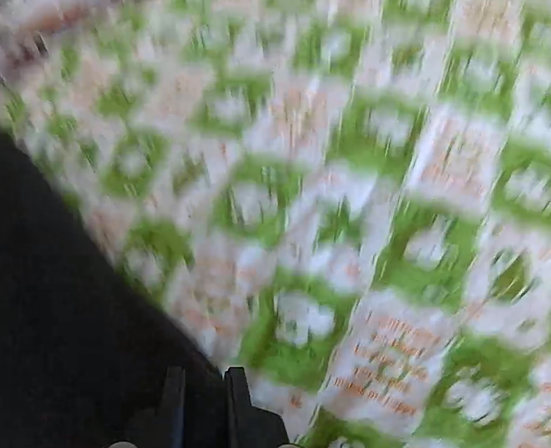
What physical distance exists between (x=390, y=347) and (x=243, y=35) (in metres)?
0.20

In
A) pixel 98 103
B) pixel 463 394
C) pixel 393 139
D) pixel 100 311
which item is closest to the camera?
pixel 463 394

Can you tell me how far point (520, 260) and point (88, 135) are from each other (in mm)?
254

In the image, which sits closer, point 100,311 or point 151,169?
point 100,311

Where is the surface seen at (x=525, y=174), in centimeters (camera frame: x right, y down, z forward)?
(11.9, -2.7, 15.7)

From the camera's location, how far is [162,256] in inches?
7.26

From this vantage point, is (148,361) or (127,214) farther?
(127,214)

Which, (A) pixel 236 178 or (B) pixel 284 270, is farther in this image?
(A) pixel 236 178

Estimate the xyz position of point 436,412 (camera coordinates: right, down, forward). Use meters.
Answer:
(0.064, 0.067, 0.127)

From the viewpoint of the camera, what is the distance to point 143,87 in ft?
0.77

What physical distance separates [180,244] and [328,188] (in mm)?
75

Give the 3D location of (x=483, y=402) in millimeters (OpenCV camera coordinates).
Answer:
(83, 63, 124)

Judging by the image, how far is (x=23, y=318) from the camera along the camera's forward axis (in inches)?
5.86

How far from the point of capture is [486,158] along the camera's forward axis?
16.3 cm

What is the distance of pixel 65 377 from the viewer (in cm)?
13.6

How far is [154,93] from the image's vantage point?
230 mm

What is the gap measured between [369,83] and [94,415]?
19.8cm

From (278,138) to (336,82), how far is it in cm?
4.4

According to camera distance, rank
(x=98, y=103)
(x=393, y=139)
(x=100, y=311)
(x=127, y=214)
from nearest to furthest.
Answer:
(x=100, y=311) → (x=393, y=139) → (x=127, y=214) → (x=98, y=103)

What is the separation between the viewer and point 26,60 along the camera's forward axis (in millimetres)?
286

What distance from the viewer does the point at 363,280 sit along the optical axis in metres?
0.16

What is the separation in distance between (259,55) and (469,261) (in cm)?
15.7

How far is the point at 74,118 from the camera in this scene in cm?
24.4
